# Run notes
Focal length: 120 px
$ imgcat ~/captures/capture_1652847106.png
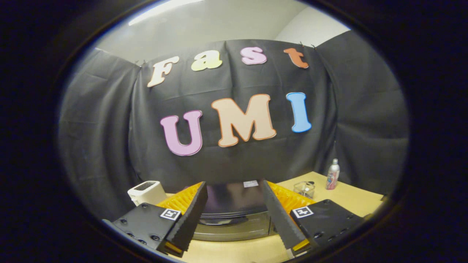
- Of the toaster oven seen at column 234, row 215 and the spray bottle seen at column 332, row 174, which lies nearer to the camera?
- The toaster oven
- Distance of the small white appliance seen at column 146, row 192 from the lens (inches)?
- 15.1 in
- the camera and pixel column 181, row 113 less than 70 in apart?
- Yes
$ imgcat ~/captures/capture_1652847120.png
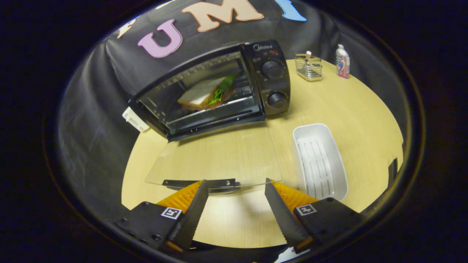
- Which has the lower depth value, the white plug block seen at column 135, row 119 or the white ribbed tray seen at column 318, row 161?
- The white ribbed tray
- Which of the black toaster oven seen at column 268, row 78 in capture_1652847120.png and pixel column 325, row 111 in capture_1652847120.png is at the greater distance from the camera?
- Pixel column 325, row 111 in capture_1652847120.png
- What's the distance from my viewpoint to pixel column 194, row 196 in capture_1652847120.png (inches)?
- 3.9 in
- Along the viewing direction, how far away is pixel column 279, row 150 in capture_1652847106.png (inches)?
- 28.9 in
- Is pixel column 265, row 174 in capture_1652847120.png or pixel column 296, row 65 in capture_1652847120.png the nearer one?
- Pixel column 265, row 174 in capture_1652847120.png
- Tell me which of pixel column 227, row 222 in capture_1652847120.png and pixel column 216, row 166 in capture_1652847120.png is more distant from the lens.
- Pixel column 216, row 166 in capture_1652847120.png
